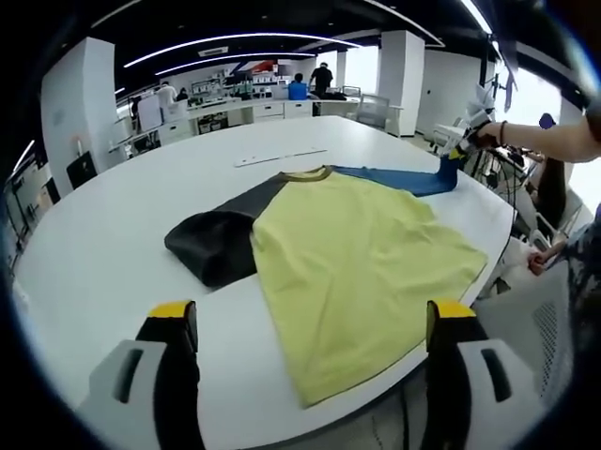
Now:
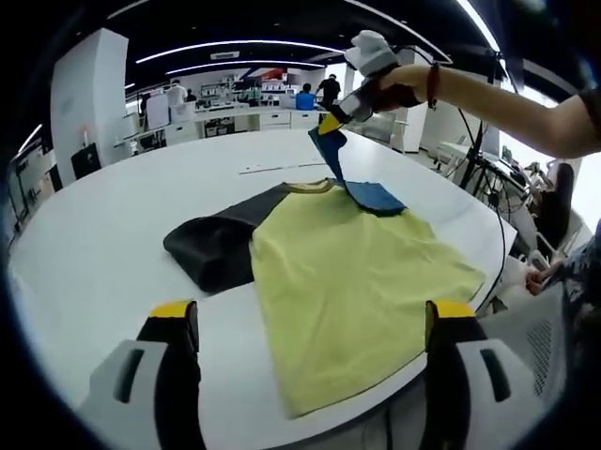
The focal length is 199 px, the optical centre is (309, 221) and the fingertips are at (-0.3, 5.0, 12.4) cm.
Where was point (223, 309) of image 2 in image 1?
[227, 302]
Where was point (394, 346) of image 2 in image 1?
[402, 330]
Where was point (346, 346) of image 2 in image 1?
[354, 333]
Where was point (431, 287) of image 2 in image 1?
[435, 269]
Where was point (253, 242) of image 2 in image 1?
[254, 234]
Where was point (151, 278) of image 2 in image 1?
[154, 278]
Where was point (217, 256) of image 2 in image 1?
[218, 250]
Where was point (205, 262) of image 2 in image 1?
[207, 258]
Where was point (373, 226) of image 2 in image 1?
[373, 210]
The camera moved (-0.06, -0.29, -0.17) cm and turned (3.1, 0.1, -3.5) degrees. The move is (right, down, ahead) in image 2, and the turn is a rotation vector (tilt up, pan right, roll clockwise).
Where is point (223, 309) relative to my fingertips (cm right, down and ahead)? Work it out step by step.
In image 1: (227, 302)
Lens distortion: too large to triangulate
Depth by eye ≈ 21.0 cm
Right of the camera ≈ -10.5 cm
Down from the camera ≈ 10.9 cm
Offset = (right, down, depth) - fingertips = (-10.5, 10.9, 21.0) - (-0.3, 5.0, 12.4) = (-10.2, 5.9, 8.6) cm
Is that point where the fingertips would close? no
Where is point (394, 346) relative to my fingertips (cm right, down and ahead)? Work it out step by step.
In image 1: (402, 330)
Lens distortion: too large to triangulate
Depth by eye ≈ 17.9 cm
Right of the camera ≈ 9.8 cm
Down from the camera ≈ 14.4 cm
Offset = (right, down, depth) - fingertips = (9.8, 14.4, 17.9) - (-0.3, 5.0, 12.4) = (10.1, 9.4, 5.5) cm
Is that point where the fingertips would close? no
